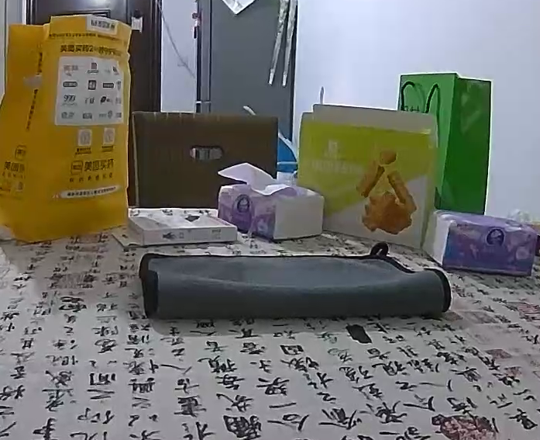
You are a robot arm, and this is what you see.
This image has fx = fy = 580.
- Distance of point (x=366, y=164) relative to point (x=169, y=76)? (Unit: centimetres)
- Around 446.4 cm.
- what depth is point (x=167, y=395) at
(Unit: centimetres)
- Estimated at 36.1 cm.
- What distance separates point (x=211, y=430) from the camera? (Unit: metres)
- Close to 0.323 m.
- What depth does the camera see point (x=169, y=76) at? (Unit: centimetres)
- 505.0 cm, roughly.
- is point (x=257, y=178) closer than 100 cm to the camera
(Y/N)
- Y.
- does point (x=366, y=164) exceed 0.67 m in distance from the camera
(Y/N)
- Y.
